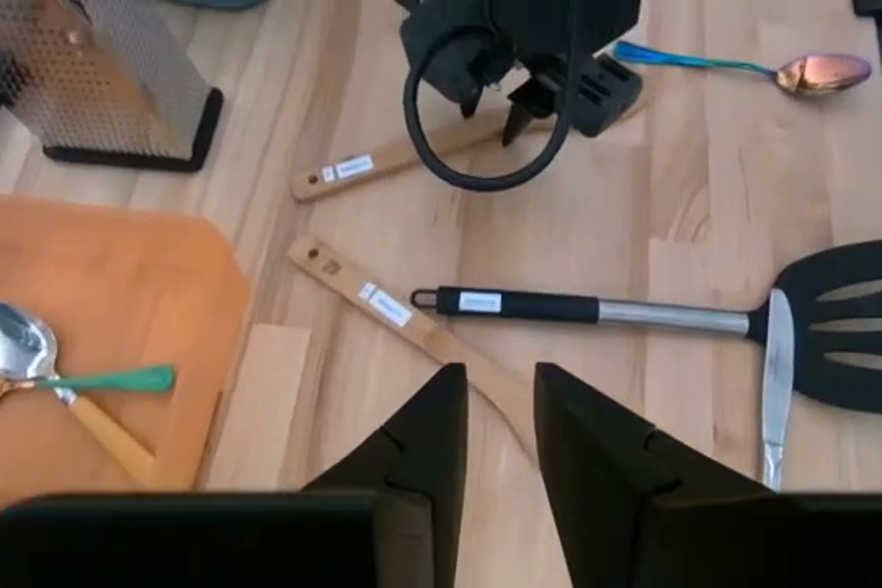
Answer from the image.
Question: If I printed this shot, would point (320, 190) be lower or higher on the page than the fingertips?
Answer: higher

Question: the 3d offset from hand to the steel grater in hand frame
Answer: 24 centimeters to the left, 8 centimeters up, 26 centimeters forward

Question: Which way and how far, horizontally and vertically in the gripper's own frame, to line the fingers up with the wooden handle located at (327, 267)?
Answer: 10 centimeters to the left, 5 centimeters down

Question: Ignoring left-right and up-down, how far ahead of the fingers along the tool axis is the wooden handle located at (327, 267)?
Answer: 26 centimeters

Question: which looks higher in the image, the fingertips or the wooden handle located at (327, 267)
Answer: the wooden handle located at (327, 267)

